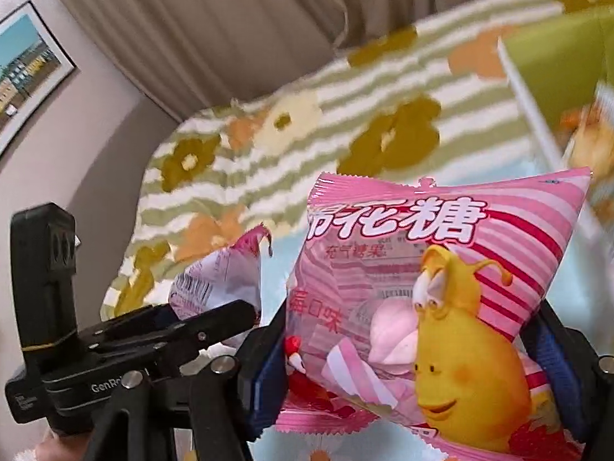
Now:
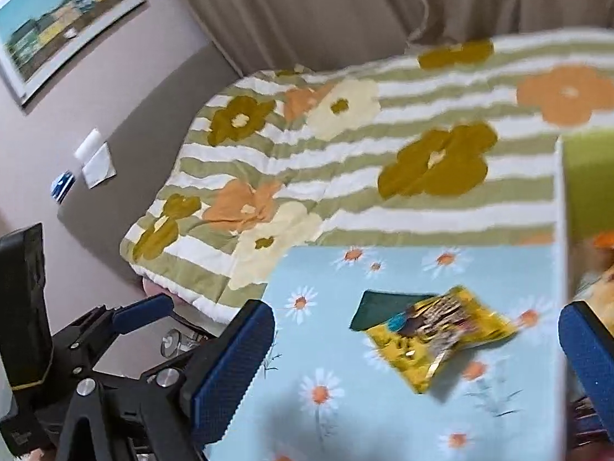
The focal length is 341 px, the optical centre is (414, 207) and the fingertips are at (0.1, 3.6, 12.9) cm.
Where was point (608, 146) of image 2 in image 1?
[547, 43]
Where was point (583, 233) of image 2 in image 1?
[552, 120]
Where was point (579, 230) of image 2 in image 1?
[548, 117]
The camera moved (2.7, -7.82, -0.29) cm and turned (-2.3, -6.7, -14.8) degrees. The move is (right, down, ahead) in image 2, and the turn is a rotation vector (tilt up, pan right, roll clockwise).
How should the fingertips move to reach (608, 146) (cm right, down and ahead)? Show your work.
In image 1: (547, 43)
Lens distortion: too large to triangulate
Depth by eye ≈ 28.0 cm
Right of the camera ≈ 18.3 cm
Down from the camera ≈ -5.8 cm
From the fingertips = (right, down, depth) − fingertips = (18.3, -5.8, 28.0) − (0.1, 3.6, 12.9) = (18.2, -9.4, 15.1) cm
Between the fingers? no
